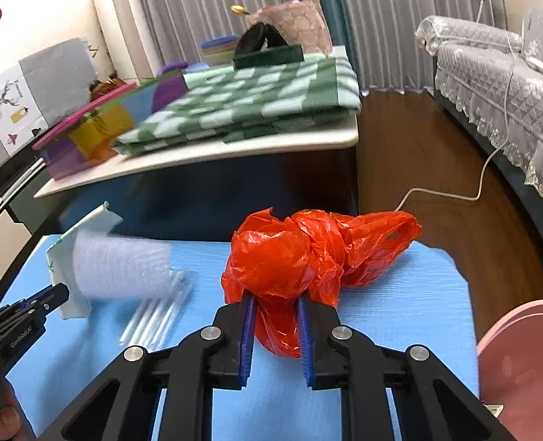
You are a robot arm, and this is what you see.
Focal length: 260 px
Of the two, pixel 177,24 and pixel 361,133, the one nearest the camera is pixel 361,133.
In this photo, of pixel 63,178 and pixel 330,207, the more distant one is pixel 63,178.
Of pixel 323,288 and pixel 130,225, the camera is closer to pixel 323,288.
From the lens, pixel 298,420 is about 12.2 centimetres away.
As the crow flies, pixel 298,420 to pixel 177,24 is 243.9 centimetres.
